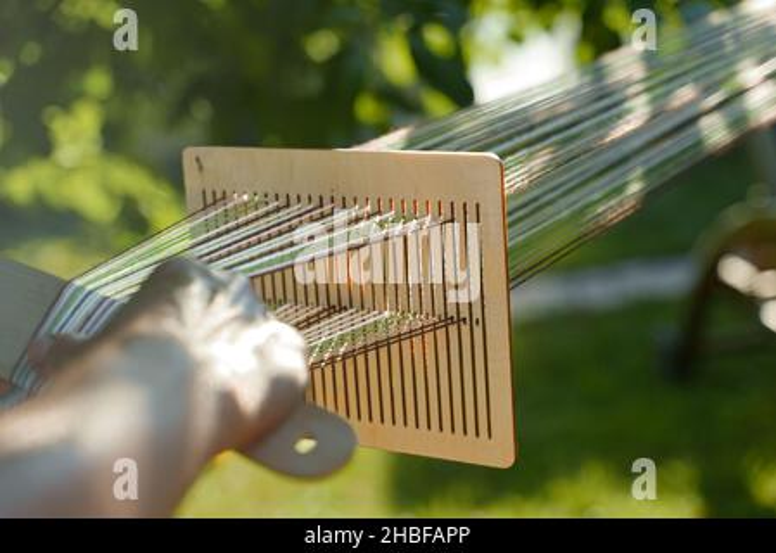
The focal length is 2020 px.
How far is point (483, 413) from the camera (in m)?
0.894
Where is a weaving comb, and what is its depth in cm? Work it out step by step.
Pixel: (401, 368)
Edges: (308, 151), (508, 465)
Size in pixels = √((508 - 308)² + (465 - 151)²) = 372 px
Real size ≈ 16.5 cm
Depth = focal length × real size / size in pixels = 2020 × 16.5 / 372 = 89.6 cm
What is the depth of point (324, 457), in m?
0.789
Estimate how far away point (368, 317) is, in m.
0.900
